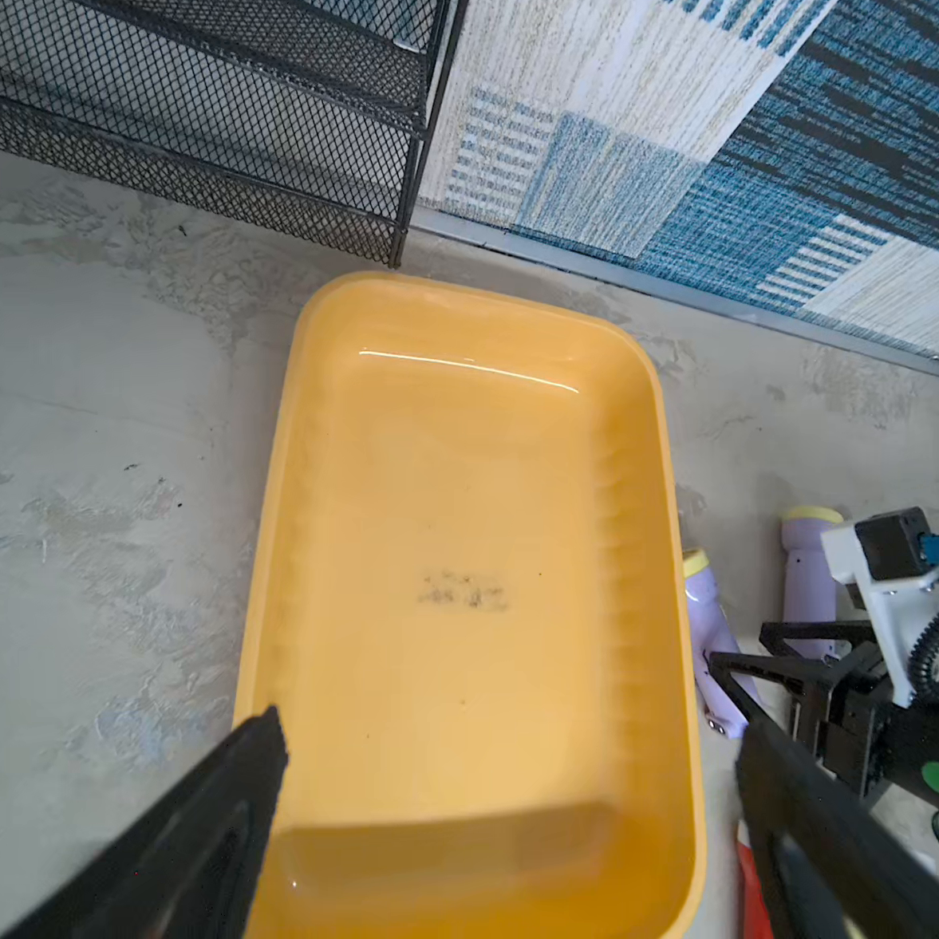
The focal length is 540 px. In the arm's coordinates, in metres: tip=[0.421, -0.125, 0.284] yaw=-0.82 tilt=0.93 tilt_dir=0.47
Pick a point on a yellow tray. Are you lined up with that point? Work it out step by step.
Yellow tray: at (468, 637)
Where the gripper would land if it went straight down: (368, 713)
Gap right in the picture ≈ 0.058 m
Gap up in the picture ≈ 0.042 m
Picture right, in the arm's axes = (cos(yaw), sin(yaw)) = (cos(-0.82), sin(-0.82)) = (0.682, -0.731)
Picture up, in the arm's axes = (-sin(yaw), cos(yaw)) = (0.731, 0.682)
Move = gap right · picture right + gap up · picture up = 0.058 · (0.682, -0.731) + 0.042 · (0.731, 0.682) = (0.070, -0.014) m
New position = tip + move = (0.421, -0.125) + (0.070, -0.014) = (0.491, -0.139) m
Distance to move = √(0.070² + (-0.014)²) = 0.071 m
Lined up (within 0.02 m)? 0.071 ≥ 0.02, so no
